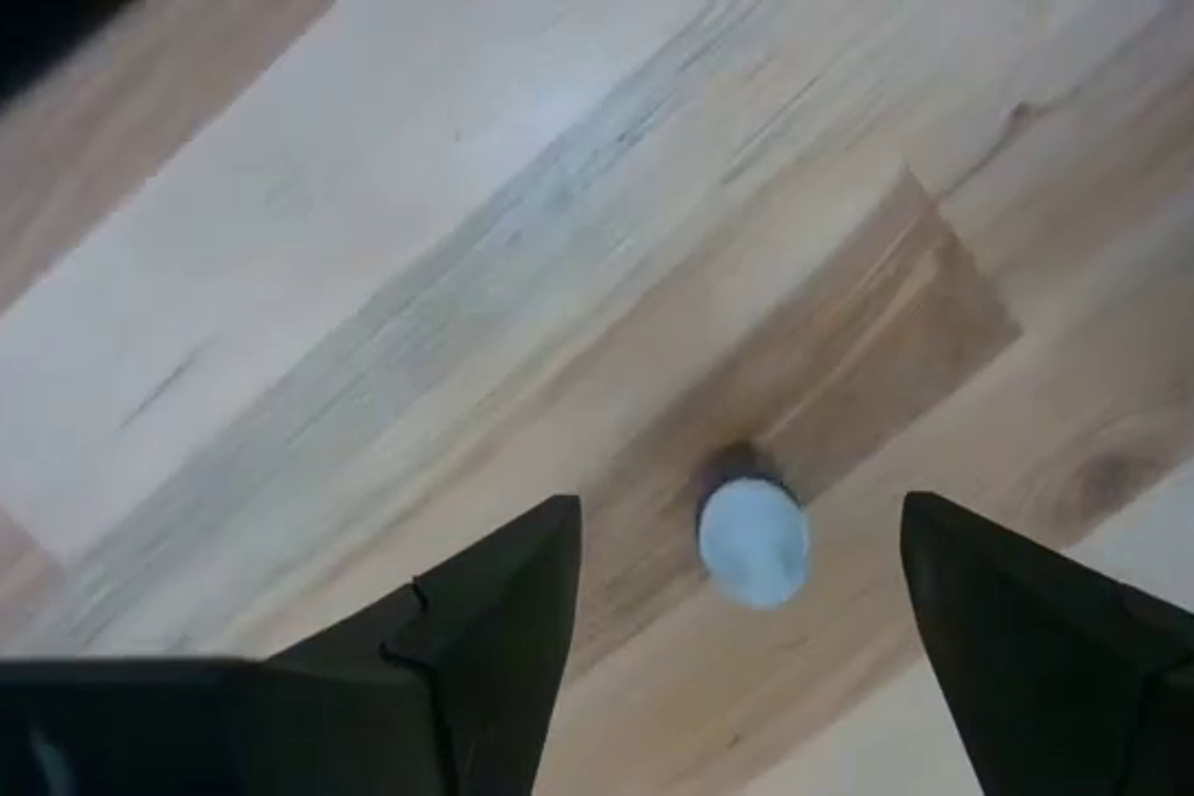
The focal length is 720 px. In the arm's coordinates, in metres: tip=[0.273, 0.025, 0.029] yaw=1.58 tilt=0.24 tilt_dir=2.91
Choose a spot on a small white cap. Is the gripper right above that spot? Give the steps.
Small white cap: pixel (752, 527)
Spot straight below the gripper: (734, 502)
Gap right in the image ≈ 0.003 m
Gap up in the image ≈ -0.004 m
Image right, in the arm's axes = (cos(yaw), sin(yaw)) = (cos(1.58), sin(1.58)) = (-0.009, 1.000)
Image up, in the arm's axes = (-sin(yaw), cos(yaw)) = (-1.000, -0.009)
Move = gap right · image right + gap up · image up = 0.003 · (-0.009, 1.000) + (-0.004) · (-1.000, -0.009) = (0.004, 0.003) m
Target = tip + move = (0.273, 0.025) + (0.004, 0.003) = (0.277, 0.028) m
Length of the move = √(0.004² + 0.003²) = 0.005 m
Lined up (within 0.02 m)? 0.005 < 0.02, so yes
